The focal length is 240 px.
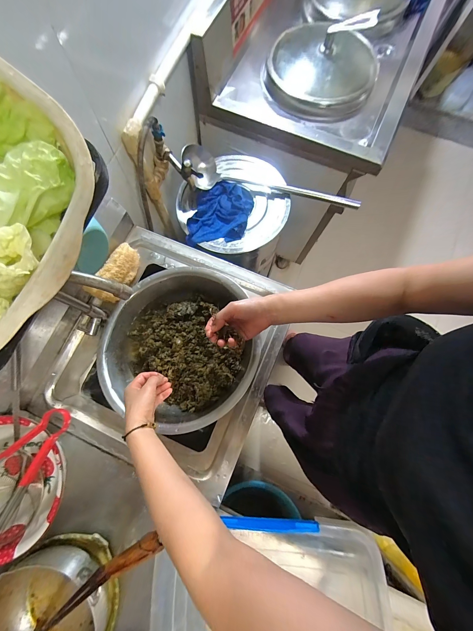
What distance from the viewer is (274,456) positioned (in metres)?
1.187

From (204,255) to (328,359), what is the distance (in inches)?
15.60

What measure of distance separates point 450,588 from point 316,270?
2121 mm

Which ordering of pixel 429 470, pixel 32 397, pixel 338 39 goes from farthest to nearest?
pixel 338 39
pixel 32 397
pixel 429 470

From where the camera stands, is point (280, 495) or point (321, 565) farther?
point (280, 495)

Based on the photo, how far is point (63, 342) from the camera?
523 mm

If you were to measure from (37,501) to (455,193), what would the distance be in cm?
251.5

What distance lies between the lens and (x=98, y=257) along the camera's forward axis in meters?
0.441

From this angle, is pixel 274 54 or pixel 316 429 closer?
pixel 316 429

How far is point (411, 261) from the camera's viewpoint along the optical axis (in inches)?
81.66

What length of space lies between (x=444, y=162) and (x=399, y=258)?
66.6cm

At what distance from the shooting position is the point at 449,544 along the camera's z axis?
6.87 inches

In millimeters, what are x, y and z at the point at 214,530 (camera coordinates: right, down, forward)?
(-26, 247, 272)

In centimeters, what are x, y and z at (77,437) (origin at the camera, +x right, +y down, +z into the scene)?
(-33.6, 25.8, 48.1)

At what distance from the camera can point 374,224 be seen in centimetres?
183.7

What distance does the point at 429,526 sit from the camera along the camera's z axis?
188 millimetres

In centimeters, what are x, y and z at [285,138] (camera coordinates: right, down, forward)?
(13.6, -51.7, 74.5)

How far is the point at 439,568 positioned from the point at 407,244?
2.263 metres

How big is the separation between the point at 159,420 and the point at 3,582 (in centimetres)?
37.9

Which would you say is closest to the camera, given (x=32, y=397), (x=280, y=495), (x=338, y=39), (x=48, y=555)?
(x=48, y=555)

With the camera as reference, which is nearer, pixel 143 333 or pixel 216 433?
pixel 216 433

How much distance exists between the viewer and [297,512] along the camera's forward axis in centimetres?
85.3

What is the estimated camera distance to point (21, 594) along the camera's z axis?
40.3 centimetres
